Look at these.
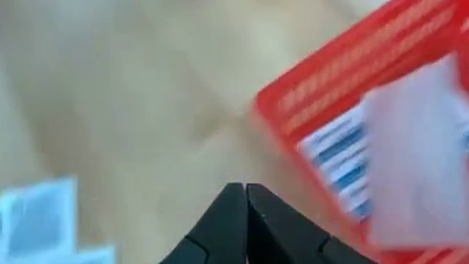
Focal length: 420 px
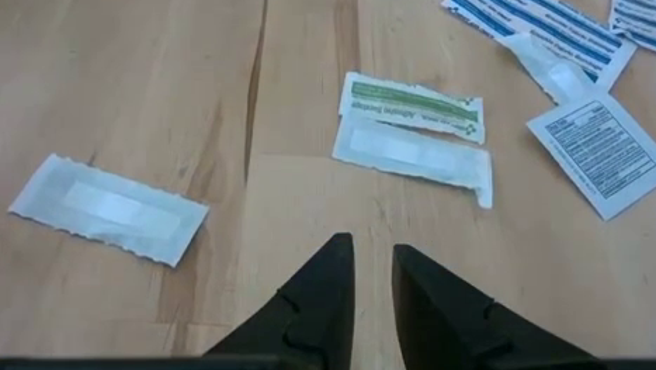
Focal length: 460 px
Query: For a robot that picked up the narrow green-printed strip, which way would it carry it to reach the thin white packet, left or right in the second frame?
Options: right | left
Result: left
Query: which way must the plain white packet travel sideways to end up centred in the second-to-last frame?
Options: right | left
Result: left
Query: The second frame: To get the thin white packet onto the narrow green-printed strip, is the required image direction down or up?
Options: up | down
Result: up
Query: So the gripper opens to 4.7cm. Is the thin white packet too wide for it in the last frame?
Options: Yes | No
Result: No
